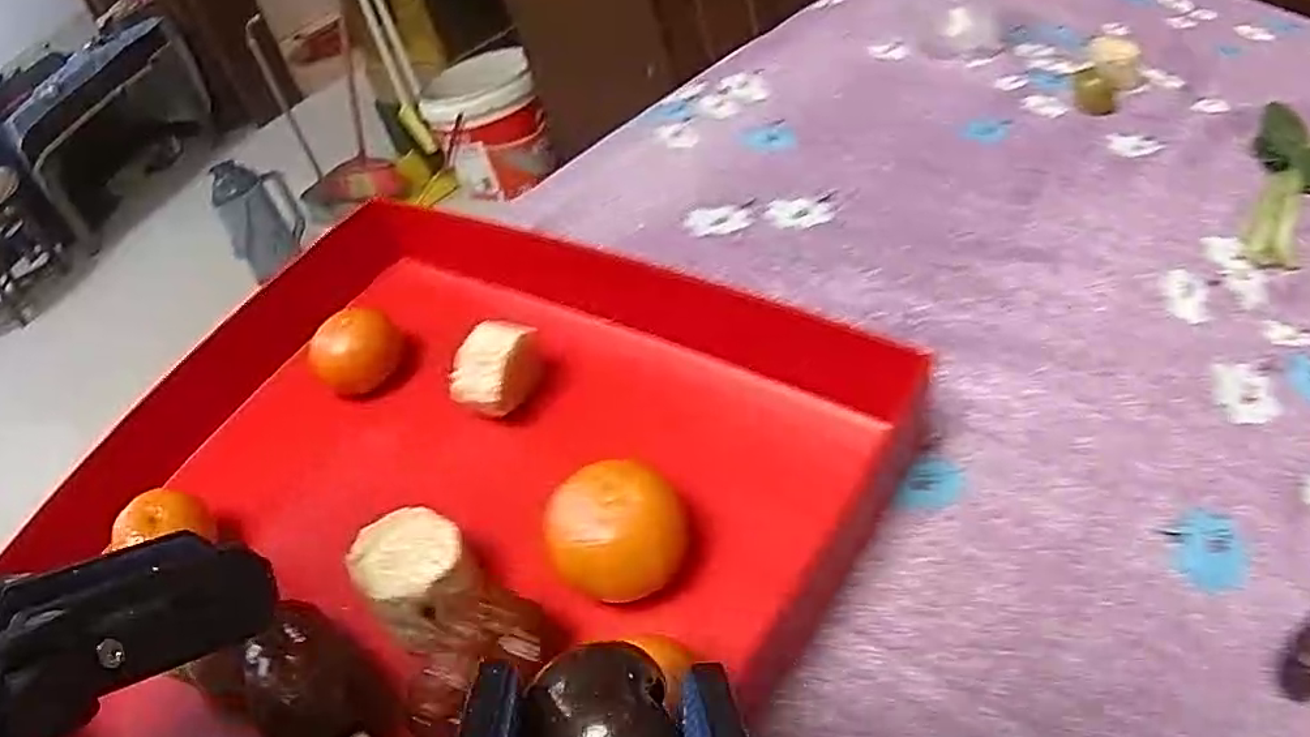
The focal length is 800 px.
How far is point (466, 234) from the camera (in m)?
0.29
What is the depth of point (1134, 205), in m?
0.26
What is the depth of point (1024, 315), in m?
0.24
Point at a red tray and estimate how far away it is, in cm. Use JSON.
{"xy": [780, 420], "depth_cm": 23.4}
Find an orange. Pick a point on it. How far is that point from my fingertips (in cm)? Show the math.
Where the fingertips would meet: pixel (597, 697), depth ≈ 12.9 cm
Orange: pixel (613, 521), depth ≈ 19.1 cm
Forward = object depth − fingertip depth = 19.1 − 12.9 = 6.2 cm
Right of the fingertips ≈ 0.5 cm
Down from the fingertips ≈ -2.6 cm
Straight-line distance = √(forward² + right² + down²) = √(6.2² + 0.5² + (-2.6)²) = 6.7 cm
